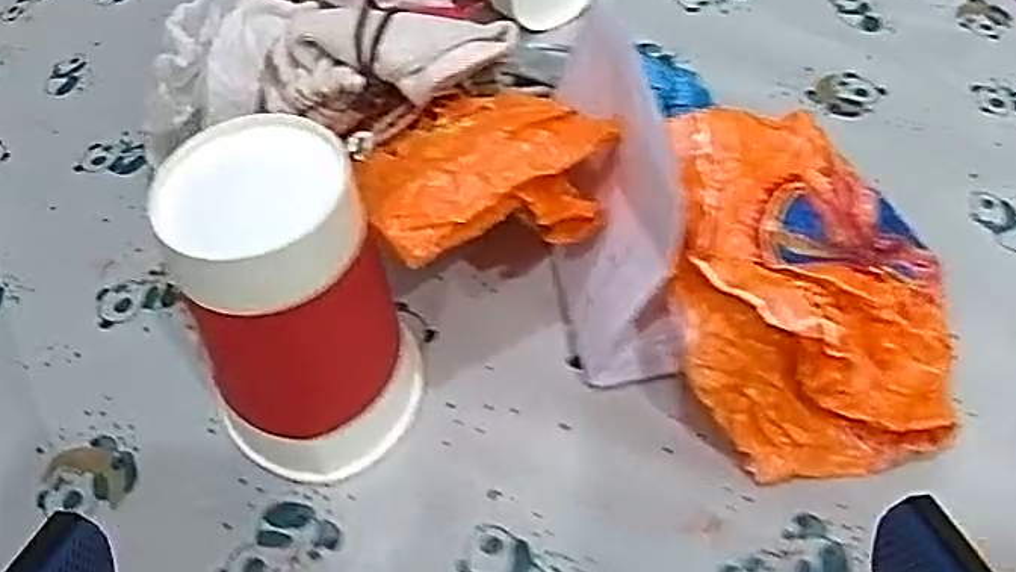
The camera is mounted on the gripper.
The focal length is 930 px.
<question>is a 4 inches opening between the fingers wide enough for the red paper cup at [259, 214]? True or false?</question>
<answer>True</answer>
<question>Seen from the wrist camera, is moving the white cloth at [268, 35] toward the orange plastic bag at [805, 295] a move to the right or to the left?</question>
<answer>Right</answer>
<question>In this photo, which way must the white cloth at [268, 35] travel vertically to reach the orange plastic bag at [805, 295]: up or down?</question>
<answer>Down</answer>
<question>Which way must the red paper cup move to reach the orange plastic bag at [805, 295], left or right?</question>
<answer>Right</answer>
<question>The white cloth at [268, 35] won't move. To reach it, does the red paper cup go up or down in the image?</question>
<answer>Up</answer>
